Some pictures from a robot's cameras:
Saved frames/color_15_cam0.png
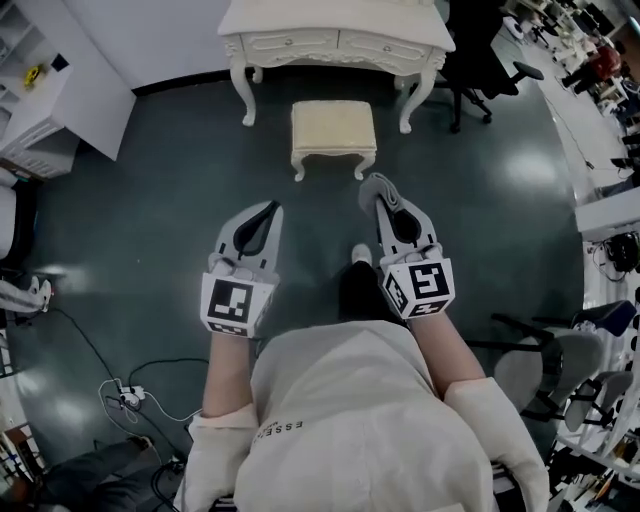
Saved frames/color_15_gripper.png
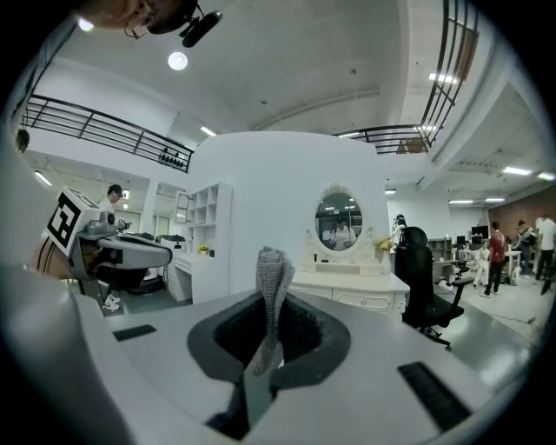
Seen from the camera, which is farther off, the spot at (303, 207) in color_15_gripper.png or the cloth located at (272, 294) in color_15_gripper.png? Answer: That's the spot at (303, 207) in color_15_gripper.png.
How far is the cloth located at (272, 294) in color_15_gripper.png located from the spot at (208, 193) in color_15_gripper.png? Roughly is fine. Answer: It's about 2.3 m.
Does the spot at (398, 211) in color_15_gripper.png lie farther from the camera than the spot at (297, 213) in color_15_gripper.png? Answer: yes
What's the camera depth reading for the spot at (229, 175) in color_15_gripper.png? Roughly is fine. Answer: Its depth is about 2.1 m.
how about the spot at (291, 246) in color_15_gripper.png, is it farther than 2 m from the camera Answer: no
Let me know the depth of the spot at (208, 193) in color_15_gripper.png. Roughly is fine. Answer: I'd estimate 2.0 m.
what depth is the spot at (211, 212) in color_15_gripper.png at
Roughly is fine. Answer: It's 1.9 m away.
